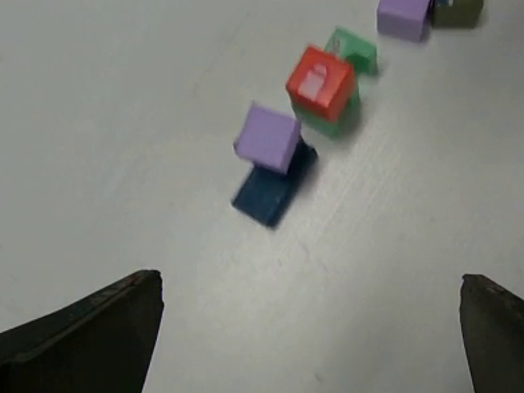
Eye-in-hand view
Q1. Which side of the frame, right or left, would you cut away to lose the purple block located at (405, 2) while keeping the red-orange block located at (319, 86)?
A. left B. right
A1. B

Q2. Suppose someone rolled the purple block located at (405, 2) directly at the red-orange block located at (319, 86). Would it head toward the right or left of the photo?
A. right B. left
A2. B

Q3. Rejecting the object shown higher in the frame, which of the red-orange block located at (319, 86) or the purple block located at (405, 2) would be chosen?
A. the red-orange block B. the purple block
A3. A

